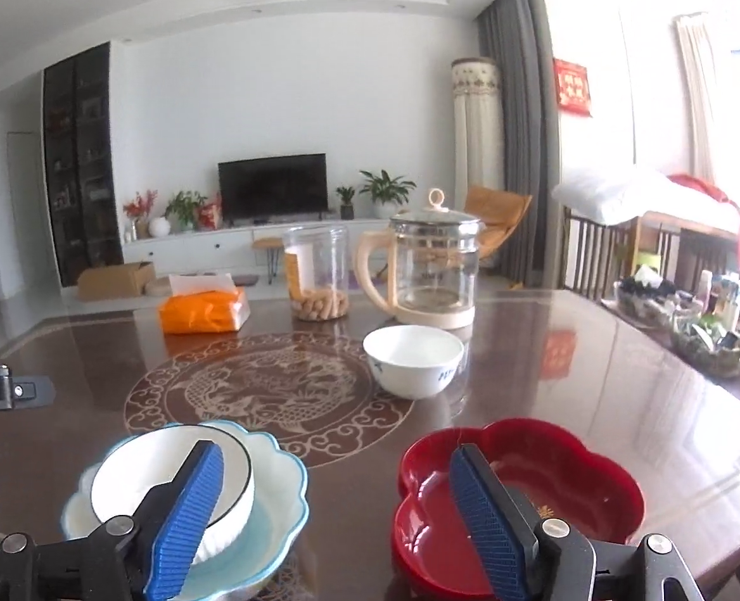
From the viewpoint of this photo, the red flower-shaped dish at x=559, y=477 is 0.26 m away.
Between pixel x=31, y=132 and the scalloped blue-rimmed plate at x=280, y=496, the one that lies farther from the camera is pixel x=31, y=132.
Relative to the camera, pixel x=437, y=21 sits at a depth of 2.72 m.
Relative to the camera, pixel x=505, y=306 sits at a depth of 0.74 m.
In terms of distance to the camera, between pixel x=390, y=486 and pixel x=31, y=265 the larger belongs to pixel x=31, y=265.
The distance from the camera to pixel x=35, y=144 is 3.00 m.
